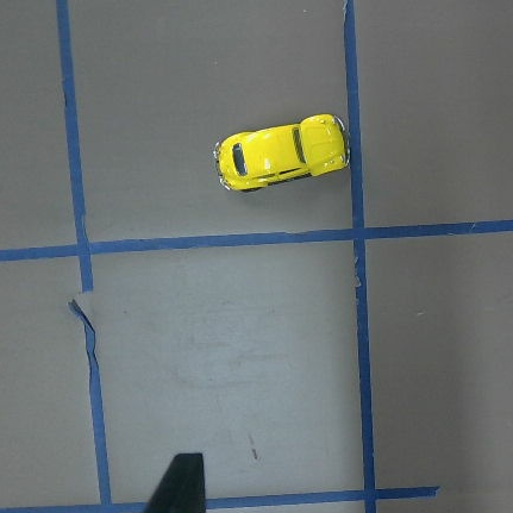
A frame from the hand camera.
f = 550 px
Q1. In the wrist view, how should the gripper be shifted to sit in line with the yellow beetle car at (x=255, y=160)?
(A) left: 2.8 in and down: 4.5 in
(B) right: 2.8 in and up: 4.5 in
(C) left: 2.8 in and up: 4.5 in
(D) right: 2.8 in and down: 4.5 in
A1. (C) left: 2.8 in and up: 4.5 in

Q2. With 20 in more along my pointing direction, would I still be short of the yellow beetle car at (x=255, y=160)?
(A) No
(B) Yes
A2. (A) No

